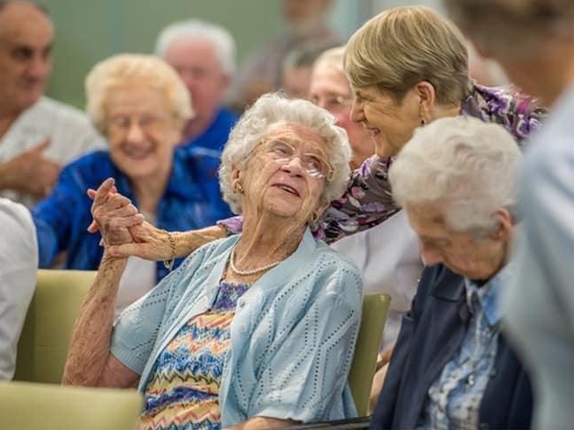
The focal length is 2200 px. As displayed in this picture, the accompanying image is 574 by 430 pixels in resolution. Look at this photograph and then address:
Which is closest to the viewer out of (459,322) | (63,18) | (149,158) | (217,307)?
(459,322)

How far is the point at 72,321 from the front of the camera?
5.77m

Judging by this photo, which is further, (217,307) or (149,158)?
(149,158)

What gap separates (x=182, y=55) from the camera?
11444 mm

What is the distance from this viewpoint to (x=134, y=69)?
333 inches

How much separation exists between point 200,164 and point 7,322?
2.72 m

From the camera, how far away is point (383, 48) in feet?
17.2

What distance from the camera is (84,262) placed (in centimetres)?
760

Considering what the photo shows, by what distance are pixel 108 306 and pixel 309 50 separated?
5066mm

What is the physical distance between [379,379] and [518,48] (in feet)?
9.54

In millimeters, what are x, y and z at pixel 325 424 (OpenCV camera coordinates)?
(82, 445, 4676)

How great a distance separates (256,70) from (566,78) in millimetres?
10126

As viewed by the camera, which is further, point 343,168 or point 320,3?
point 320,3

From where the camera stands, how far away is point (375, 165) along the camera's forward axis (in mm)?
5540

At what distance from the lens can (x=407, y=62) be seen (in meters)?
5.21

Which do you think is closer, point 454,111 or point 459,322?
point 459,322

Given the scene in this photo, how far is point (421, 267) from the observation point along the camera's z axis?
5961 millimetres

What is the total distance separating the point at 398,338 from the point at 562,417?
2245mm

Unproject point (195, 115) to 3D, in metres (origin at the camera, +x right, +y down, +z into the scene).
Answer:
(-0.46, -0.49, 10.93)

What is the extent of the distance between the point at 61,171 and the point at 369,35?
3075 mm

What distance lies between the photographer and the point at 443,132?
13.9 feet

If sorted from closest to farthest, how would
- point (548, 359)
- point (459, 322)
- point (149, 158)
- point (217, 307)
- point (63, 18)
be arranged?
1. point (548, 359)
2. point (459, 322)
3. point (217, 307)
4. point (149, 158)
5. point (63, 18)

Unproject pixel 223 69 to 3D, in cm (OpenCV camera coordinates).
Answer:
(-33, -77, 1155)
